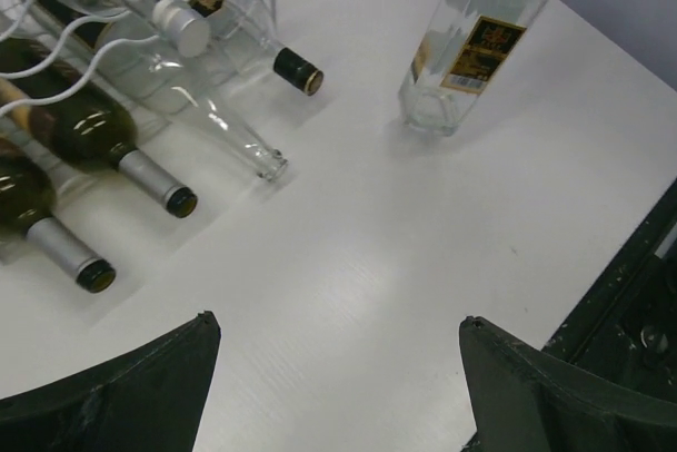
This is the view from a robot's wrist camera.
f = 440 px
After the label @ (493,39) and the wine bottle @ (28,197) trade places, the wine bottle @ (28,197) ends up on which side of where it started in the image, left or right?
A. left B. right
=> B. right
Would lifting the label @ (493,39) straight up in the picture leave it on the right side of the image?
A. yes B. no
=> A. yes
